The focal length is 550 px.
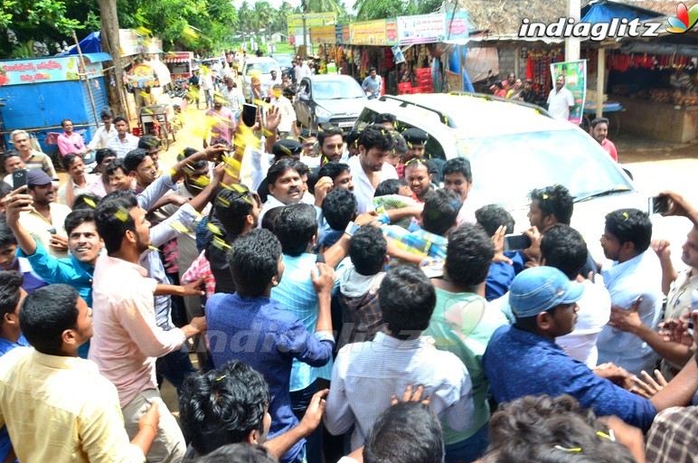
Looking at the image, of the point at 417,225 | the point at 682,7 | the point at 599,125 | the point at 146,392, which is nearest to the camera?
the point at 146,392

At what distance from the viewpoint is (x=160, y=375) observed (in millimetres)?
3525

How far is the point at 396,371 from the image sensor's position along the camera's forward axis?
83.9 inches

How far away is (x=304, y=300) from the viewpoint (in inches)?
108

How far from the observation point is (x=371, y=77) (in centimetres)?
1685

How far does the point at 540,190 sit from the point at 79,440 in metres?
3.12

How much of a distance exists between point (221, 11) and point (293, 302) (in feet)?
82.1

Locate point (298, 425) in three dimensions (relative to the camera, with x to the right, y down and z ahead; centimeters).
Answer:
(-21, 79, 224)

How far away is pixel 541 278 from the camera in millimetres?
2119

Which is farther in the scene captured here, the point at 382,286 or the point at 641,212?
the point at 641,212

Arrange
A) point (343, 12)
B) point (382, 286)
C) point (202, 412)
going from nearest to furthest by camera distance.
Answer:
1. point (202, 412)
2. point (382, 286)
3. point (343, 12)

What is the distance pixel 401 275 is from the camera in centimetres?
223

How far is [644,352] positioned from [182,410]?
2.29 meters

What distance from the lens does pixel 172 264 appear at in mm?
4357

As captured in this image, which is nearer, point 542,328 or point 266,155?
point 542,328

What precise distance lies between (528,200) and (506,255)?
1502mm

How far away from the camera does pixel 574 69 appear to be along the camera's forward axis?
10418mm

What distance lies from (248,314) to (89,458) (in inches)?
30.6

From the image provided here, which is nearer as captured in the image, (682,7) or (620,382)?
(620,382)

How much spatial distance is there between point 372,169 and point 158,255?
2.05m

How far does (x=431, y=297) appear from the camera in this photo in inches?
86.3

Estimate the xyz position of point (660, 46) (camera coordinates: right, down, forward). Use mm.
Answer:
(6224, -3693, 10902)

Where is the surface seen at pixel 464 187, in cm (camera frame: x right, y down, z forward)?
(92, -35, 436)
